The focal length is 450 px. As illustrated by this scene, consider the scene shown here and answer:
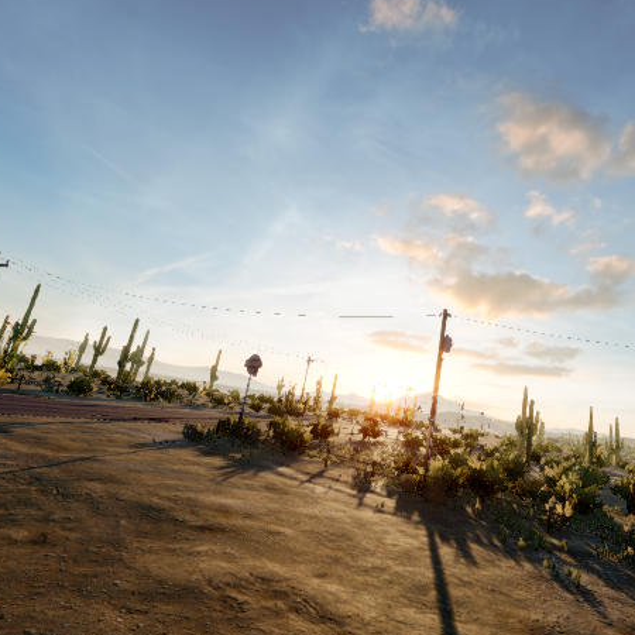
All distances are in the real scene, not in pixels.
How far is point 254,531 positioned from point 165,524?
1.93 metres

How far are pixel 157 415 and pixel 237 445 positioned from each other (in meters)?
9.17

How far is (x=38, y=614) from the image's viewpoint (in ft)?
21.1

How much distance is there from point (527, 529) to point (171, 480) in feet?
37.8

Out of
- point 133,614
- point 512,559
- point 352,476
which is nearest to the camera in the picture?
point 133,614

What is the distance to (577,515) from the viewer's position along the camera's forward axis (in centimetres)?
2116

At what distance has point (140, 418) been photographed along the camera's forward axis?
27723mm

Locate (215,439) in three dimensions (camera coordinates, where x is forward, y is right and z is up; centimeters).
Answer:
(2382, -490, -610)

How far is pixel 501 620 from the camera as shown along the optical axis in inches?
324

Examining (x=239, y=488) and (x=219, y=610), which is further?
(x=239, y=488)

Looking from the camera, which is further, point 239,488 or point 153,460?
point 153,460

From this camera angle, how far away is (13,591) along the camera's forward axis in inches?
274

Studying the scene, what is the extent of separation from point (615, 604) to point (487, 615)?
4.01 m

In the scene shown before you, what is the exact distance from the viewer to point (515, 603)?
914 centimetres

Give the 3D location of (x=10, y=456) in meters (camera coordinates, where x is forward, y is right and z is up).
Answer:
(14.00, -8.44, -3.86)

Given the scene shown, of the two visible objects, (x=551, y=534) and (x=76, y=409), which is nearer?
(x=551, y=534)

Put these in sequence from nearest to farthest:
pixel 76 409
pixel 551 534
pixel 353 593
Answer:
pixel 353 593
pixel 551 534
pixel 76 409

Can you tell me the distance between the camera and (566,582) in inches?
431

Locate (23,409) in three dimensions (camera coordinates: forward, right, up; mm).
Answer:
(22834, -13332, -4222)

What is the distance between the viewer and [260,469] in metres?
18.8

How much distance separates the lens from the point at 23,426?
18965mm

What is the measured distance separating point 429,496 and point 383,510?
310cm

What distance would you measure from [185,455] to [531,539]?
12.9 meters
